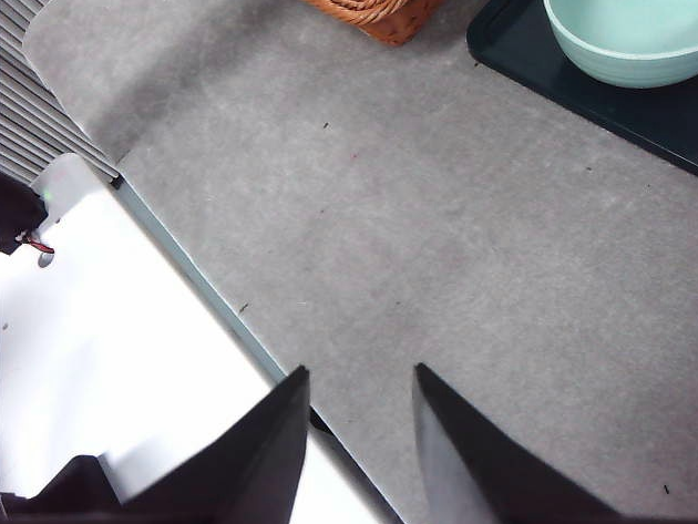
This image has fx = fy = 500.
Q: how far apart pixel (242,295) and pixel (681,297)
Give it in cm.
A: 27.6 cm
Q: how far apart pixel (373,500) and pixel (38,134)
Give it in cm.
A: 137.1 cm
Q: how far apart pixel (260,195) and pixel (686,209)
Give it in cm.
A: 28.6 cm
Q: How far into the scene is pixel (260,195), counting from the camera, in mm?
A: 398 mm
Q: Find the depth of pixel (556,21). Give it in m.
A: 0.285 m
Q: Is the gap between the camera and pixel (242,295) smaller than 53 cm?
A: yes
